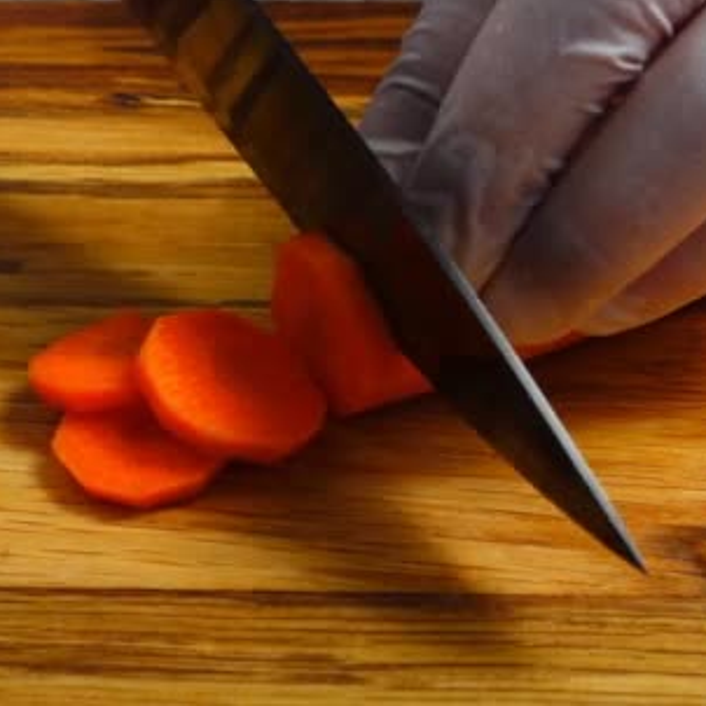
Quick one: depth of the carrot at 384,375 in inches? No need to be exact. Digits only.
16

What is the true 3D distance from the sliced carrot round at 230,386 to the carrot at 384,375 in inches? No need to be exact. Digits only.
1

What's the z-distance of the sliced carrot round at 230,386 from the camera in inches? No need to be exact. Digits only.
15

